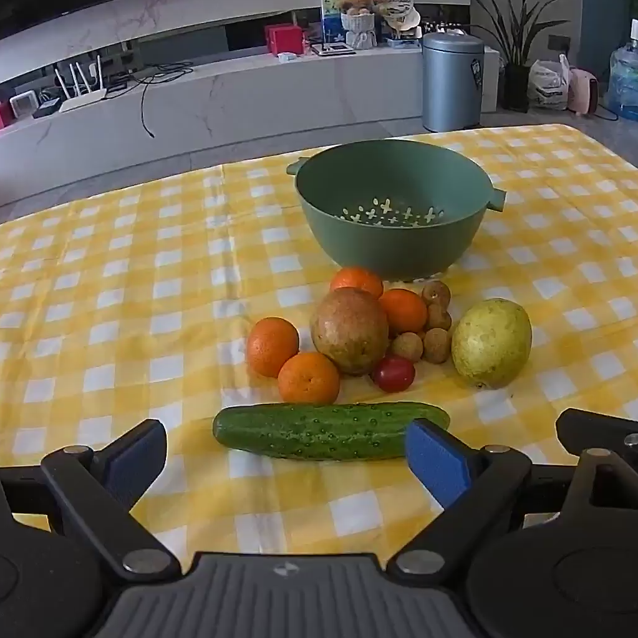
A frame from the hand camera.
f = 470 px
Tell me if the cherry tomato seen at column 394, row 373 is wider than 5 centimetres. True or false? false
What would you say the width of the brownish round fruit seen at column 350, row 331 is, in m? 0.064 metres
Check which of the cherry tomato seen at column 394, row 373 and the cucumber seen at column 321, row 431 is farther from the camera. the cherry tomato
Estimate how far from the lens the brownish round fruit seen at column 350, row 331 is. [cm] 33.1 centimetres
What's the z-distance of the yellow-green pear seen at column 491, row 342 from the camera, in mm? 314 millimetres
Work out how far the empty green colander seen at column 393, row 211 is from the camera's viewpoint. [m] 0.536 metres
